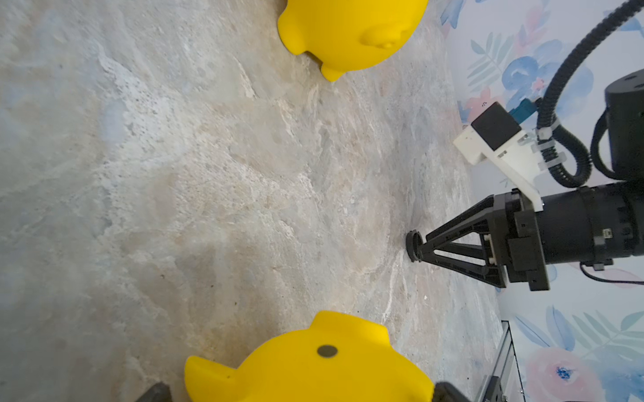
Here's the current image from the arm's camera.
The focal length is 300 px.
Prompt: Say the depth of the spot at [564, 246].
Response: approx. 0.254m

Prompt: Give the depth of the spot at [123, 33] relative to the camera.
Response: approx. 0.138m

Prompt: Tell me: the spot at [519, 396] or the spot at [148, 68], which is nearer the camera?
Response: the spot at [148, 68]

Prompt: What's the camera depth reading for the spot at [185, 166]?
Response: approx. 0.147m

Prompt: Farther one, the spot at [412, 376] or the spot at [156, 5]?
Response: the spot at [156, 5]

